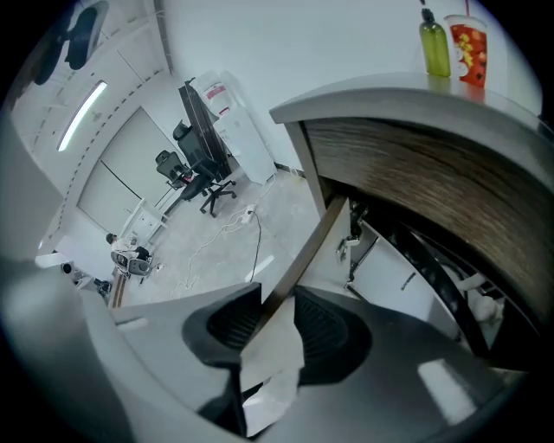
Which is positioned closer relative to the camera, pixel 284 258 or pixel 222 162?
pixel 284 258

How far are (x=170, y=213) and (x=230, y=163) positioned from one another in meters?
1.98

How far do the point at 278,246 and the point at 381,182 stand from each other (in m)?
0.89

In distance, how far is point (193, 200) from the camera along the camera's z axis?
2.39 m

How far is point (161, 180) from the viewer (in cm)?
263.7

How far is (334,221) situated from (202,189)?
159.5cm

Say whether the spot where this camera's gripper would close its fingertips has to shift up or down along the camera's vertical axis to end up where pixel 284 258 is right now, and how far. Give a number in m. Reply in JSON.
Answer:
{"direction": "down", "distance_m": 0.208}

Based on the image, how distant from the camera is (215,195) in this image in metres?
1.62

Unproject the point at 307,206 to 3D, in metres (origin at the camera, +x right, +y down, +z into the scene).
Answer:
(0.243, -0.106, 1.025)

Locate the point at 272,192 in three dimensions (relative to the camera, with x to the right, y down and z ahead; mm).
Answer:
(-54, -282, 1337)

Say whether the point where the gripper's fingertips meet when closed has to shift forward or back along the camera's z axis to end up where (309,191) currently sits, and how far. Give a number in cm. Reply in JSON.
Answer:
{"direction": "forward", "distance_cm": 100.1}

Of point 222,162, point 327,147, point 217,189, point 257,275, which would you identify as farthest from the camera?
point 222,162

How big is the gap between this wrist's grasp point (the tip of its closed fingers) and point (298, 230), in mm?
842

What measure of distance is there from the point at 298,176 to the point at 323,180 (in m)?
1.27

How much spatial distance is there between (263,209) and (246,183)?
0.69 metres

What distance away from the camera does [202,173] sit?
4.358 feet

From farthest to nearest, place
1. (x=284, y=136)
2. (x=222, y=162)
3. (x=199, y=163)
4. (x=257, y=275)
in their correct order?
1. (x=222, y=162)
2. (x=199, y=163)
3. (x=284, y=136)
4. (x=257, y=275)

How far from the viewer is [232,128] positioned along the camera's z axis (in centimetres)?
103.1

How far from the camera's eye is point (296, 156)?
1.06 meters

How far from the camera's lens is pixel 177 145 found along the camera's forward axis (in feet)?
7.94

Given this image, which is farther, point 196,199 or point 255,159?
point 196,199

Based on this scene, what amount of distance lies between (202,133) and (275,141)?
1437 millimetres

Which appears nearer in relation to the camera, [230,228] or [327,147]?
[327,147]

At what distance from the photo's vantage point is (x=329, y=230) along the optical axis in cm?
11.2

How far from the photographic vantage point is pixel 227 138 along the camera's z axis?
1.12 metres

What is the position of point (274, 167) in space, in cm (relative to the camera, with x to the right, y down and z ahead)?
(-3.1, -62.5, 149.6)

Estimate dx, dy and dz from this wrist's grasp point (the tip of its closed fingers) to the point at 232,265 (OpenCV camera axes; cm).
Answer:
(-35.8, 31.8, 88.7)
